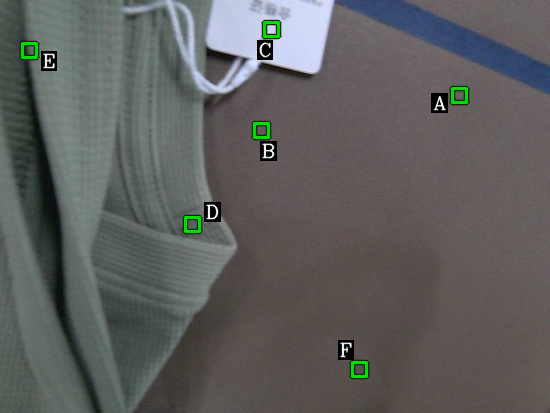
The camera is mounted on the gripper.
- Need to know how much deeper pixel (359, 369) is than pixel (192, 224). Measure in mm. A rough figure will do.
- 24 millimetres.
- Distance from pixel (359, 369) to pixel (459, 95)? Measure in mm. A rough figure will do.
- 113 millimetres.
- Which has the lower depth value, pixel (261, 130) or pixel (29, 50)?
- Pixel (29, 50).
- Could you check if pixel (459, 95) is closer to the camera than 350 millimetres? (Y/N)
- Y.
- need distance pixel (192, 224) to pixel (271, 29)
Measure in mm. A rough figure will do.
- 72 millimetres.
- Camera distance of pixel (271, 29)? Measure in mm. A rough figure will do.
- 135 millimetres.
